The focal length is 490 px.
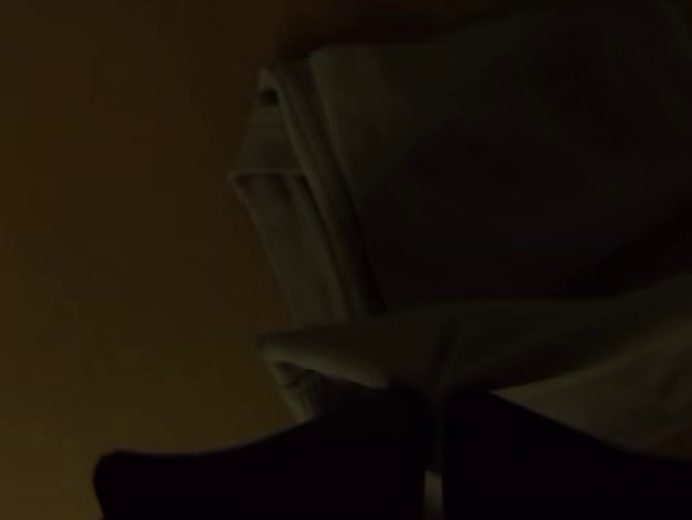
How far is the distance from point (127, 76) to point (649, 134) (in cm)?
24.7

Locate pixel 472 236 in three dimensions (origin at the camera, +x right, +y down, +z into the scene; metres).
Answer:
(0.044, -0.008, 0.166)

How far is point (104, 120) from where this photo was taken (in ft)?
0.71

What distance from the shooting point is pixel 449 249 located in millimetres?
166

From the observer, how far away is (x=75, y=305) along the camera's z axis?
0.22 m

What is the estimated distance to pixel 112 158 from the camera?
21.7 centimetres

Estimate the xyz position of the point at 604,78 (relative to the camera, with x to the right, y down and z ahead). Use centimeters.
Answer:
(10.8, -8.0, 17.6)

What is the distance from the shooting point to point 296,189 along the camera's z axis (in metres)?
0.17

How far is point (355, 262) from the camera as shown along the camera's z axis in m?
0.17

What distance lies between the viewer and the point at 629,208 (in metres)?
0.16

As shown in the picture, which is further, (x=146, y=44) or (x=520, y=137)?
(x=146, y=44)

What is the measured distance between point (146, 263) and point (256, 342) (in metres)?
0.07

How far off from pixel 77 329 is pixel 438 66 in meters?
0.21

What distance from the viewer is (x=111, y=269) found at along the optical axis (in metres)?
0.22

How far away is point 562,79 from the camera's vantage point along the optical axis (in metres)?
0.17

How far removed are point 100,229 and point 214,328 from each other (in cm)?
7.7

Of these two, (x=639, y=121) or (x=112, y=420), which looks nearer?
(x=639, y=121)

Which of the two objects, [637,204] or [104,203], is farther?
[104,203]

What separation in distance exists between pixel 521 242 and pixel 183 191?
0.15 meters

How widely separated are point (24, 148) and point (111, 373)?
132 millimetres

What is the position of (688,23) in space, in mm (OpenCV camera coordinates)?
(174, -129, 186)
